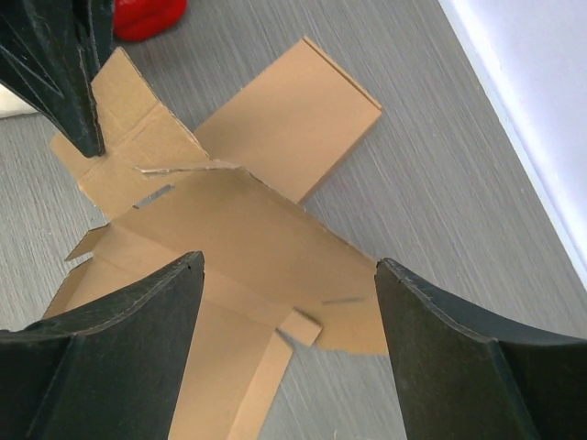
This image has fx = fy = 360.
(1) The red pepper at (x=139, y=18) is to the right of the end effector, true?
A. No B. Yes
Solution: A
(2) In this image, is the paper box at (x=300, y=127) less than 500 mm from the tips of the fingers?
A. Yes B. No
Solution: A
(3) would 520 mm of forward travel leave the gripper short of the red pepper at (x=139, y=18)
A. No B. Yes
Solution: A
